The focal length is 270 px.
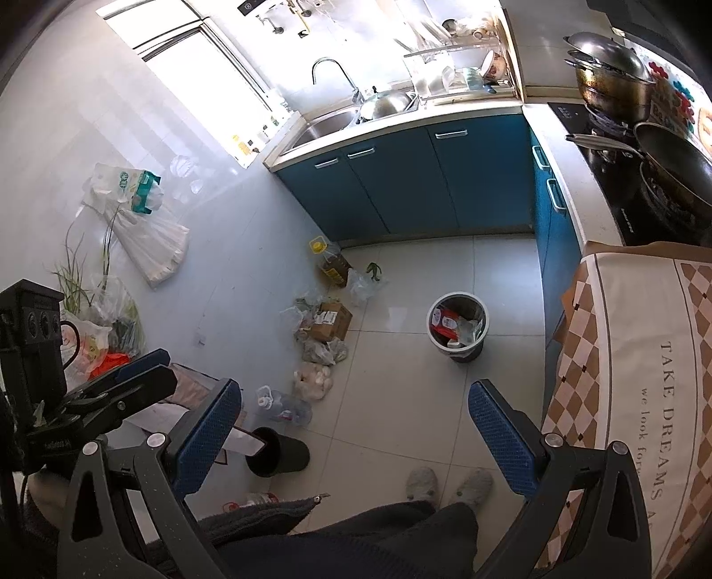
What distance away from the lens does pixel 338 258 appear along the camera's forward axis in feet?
5.103

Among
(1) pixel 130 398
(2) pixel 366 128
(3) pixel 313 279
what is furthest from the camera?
(3) pixel 313 279

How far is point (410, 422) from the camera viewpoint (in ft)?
3.658

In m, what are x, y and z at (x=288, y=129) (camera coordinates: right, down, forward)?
(-0.391, -0.996, 1.370)

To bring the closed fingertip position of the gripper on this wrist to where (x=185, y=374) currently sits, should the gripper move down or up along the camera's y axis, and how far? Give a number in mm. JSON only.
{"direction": "down", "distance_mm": 241}

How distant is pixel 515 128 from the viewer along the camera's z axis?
30.10 inches

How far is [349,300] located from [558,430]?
1323 mm

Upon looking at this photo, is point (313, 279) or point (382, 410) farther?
point (313, 279)

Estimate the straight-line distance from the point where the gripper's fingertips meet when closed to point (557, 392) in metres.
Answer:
0.544

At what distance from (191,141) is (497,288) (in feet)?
5.083

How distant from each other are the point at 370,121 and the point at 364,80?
0.338 metres

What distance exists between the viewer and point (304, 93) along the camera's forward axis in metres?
1.266

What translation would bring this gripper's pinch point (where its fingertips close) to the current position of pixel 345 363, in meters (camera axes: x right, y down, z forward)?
(-0.055, 0.292, 1.289)

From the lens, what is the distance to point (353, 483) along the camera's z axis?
1070mm

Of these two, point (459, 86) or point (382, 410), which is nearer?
point (459, 86)

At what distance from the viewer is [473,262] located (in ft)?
4.440

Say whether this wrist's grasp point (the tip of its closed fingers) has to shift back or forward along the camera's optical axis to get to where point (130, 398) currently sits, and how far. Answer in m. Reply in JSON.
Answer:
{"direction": "back", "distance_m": 0.025}

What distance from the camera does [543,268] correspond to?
3.201ft

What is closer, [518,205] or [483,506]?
[483,506]

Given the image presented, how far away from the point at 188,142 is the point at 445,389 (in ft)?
5.024

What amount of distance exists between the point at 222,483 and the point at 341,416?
0.703m

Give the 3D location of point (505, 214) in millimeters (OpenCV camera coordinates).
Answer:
(739, -425, 1180)

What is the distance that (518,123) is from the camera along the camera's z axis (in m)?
0.740

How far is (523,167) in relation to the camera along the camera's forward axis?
0.909 m

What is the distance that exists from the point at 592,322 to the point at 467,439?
0.823 metres

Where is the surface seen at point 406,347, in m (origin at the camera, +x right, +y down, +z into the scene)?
(0.245, 0.227, 1.307)

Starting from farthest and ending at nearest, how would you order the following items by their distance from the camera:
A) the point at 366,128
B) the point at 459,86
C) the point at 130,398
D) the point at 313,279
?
the point at 313,279
the point at 366,128
the point at 459,86
the point at 130,398
